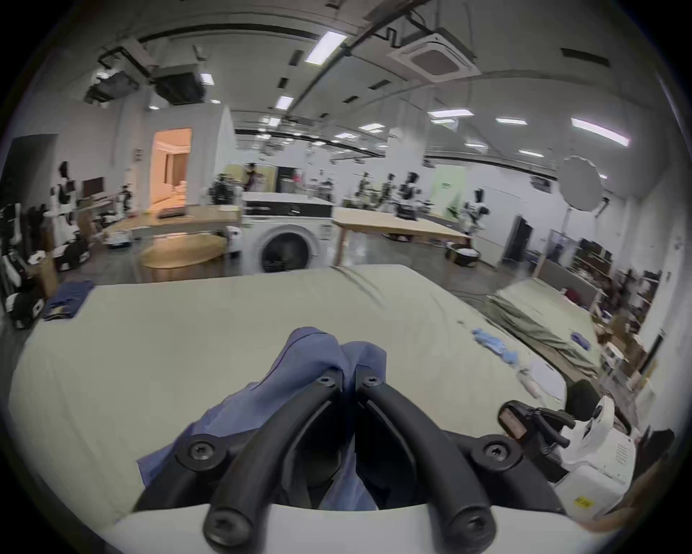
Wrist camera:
Q: Has the spot at (345,234) got more than 0.85m of space between it and the camera?
A: Yes.
Q: What's the distance from my viewpoint to the spot at (390,163)?
A: In this image, the depth of the spot at (390,163) is roughly 6.08m.
Q: So how far away from us is the spot at (424,147) in this picture?
A: Seen from the camera, the spot at (424,147) lies at a depth of 5.72m.
Q: Is it the spot at (217,120) or the spot at (218,157) that's farther from the camera?
A: Between the spot at (217,120) and the spot at (218,157), the more distant from the lens is the spot at (218,157).
